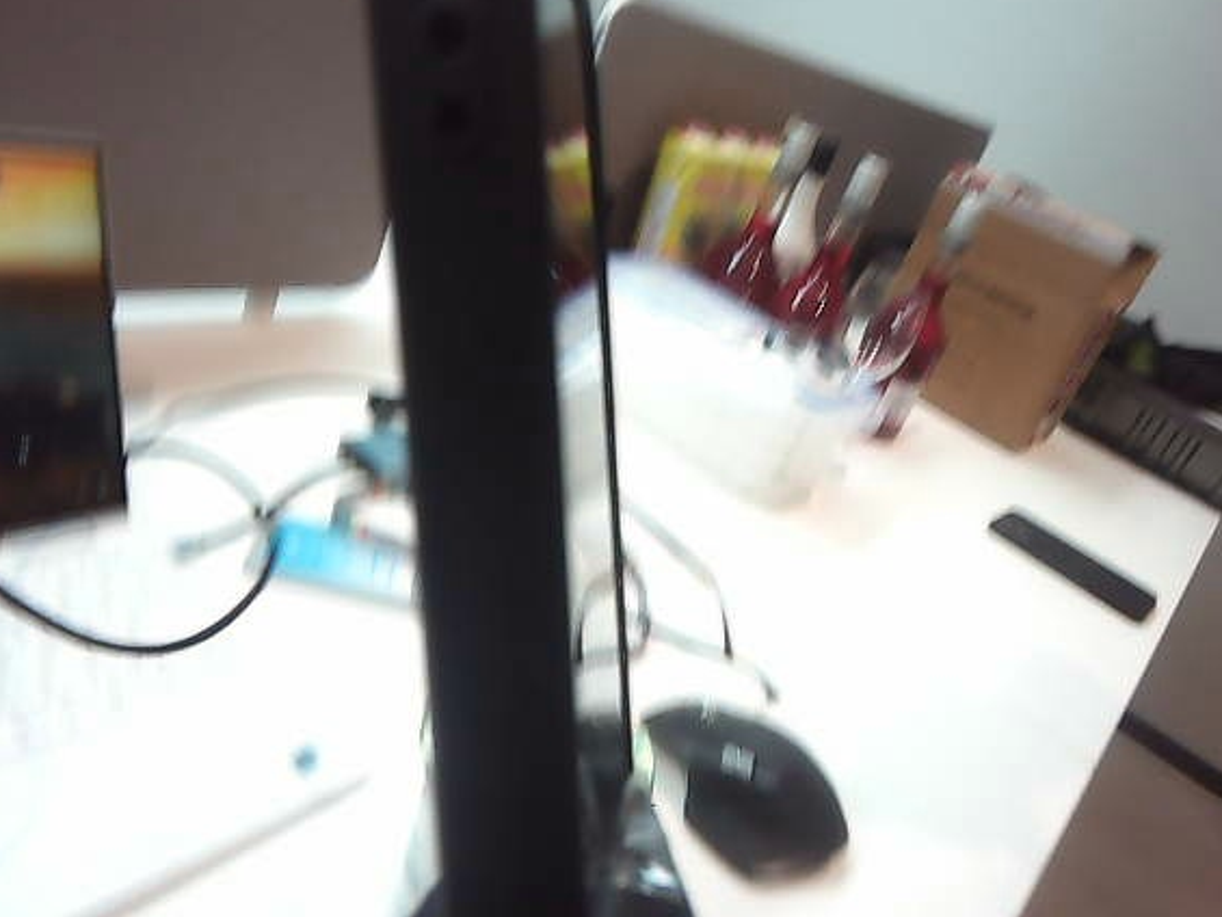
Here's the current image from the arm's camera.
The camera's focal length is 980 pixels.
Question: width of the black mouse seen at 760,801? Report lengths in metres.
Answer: 0.069 metres wide.

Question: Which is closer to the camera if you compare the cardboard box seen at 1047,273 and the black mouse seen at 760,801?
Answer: That's the black mouse.

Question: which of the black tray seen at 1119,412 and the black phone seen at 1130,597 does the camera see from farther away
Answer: Farther: the black tray

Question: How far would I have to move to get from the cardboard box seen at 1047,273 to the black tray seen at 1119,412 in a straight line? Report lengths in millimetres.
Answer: Roughly 340 millimetres.

